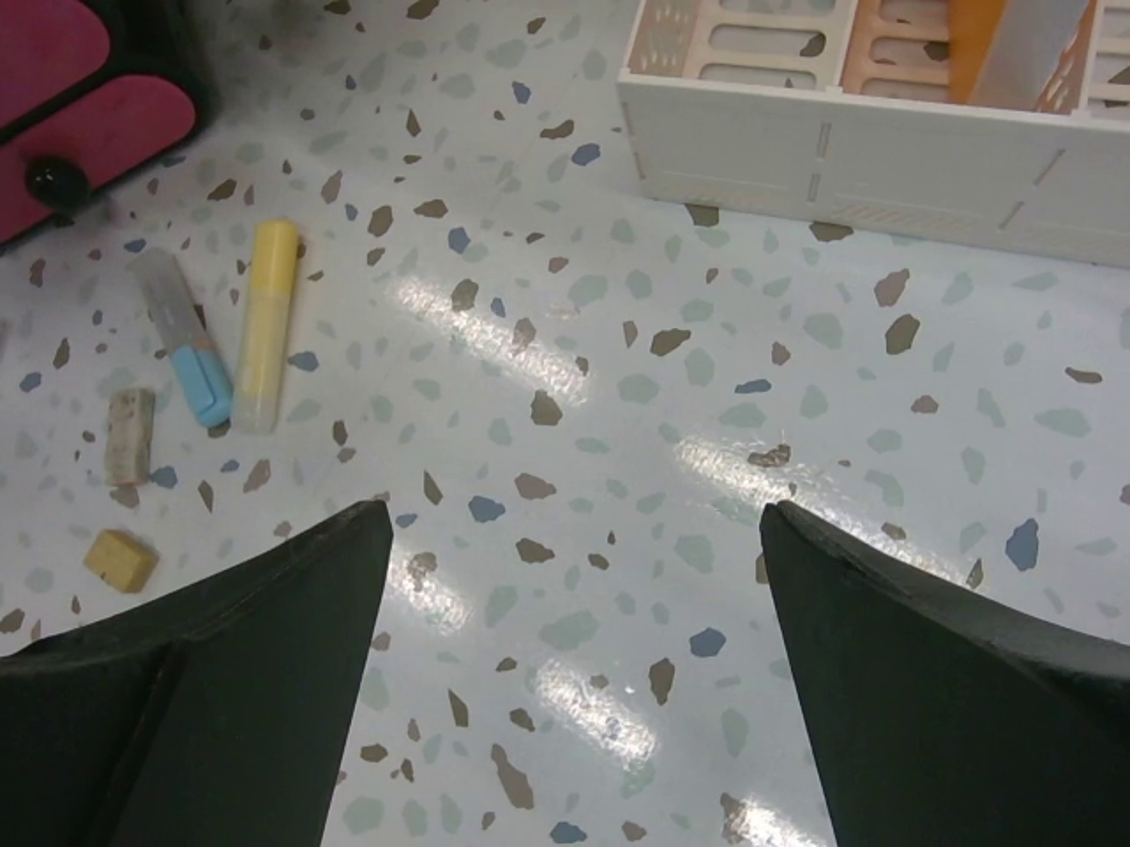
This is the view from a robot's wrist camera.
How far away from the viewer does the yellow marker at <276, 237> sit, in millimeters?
Approximately 377 millimeters
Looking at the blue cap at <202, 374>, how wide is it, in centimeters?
Approximately 2.4 centimeters
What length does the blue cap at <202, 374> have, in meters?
Approximately 0.046 meters
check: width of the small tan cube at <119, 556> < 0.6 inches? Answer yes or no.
No
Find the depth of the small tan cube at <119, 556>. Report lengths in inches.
Approximately 14.4 inches
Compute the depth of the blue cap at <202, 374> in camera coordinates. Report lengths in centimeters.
Approximately 37.2 centimeters
